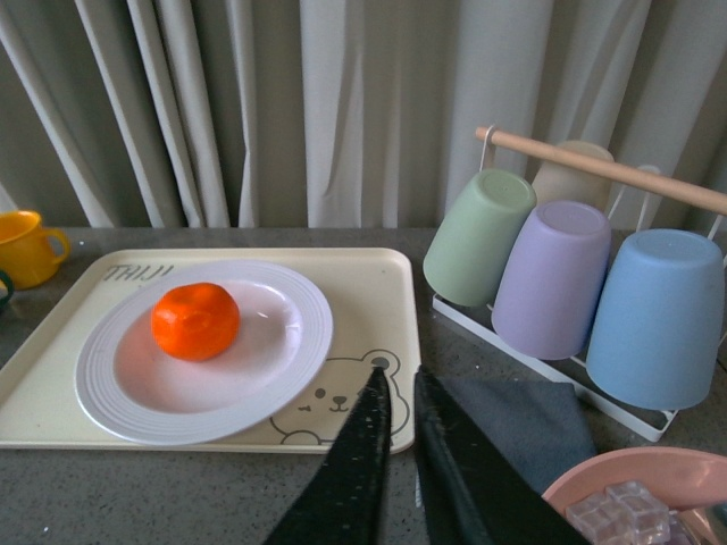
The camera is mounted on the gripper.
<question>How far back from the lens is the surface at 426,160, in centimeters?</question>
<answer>Roughly 57.4cm from the viewpoint.</answer>
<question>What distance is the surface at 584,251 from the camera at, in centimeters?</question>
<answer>Estimated at 29.8cm.</answer>
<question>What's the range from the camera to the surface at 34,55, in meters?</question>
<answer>About 0.493m from the camera.</answer>
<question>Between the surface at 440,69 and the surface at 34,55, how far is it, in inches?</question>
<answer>17.7in or so.</answer>
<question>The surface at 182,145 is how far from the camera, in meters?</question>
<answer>Close to 0.547m.</answer>
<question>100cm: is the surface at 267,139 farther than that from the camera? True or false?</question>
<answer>False.</answer>
